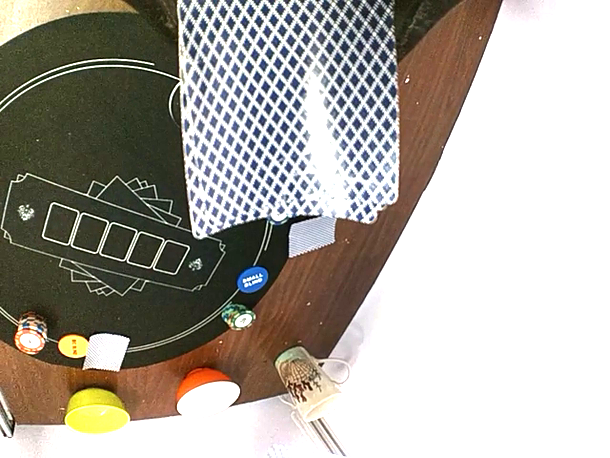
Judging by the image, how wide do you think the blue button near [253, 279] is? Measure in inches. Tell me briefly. Edge to edge, the blue button near [253, 279] spans 2.0 inches.
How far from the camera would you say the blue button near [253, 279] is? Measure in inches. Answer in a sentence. As far as I can tell, the blue button near [253, 279] is 18.1 inches from the camera.
